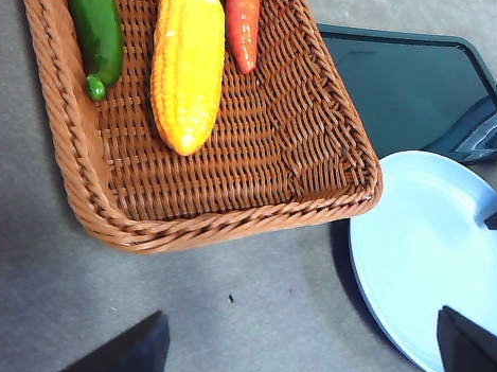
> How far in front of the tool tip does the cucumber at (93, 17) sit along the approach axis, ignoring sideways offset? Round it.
0.23 meters
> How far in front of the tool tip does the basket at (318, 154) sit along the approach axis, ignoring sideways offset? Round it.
0.24 meters
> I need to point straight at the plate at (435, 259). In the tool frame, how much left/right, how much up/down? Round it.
right: 0.11 meters and down: 0.11 meters
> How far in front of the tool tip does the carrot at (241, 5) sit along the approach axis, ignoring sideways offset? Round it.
0.30 meters
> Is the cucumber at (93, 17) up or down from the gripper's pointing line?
up
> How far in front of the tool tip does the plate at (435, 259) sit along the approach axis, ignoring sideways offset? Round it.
0.26 meters
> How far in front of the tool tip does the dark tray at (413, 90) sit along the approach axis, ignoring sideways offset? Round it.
0.41 meters
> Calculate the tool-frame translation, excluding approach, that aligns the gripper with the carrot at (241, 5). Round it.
left: 0.05 meters and up: 0.09 meters
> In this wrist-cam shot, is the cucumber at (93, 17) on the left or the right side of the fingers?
left
